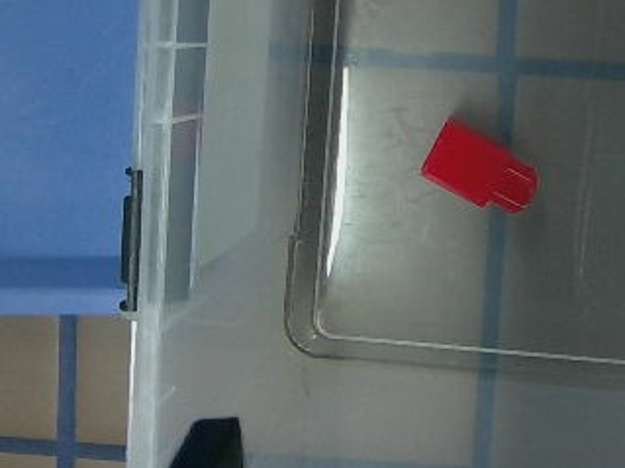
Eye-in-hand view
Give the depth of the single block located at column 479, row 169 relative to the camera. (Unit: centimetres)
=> 45.8 centimetres.
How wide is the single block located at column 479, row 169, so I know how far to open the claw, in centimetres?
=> 3.3 centimetres.
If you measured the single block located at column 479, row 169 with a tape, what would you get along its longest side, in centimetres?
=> 5.7 centimetres.
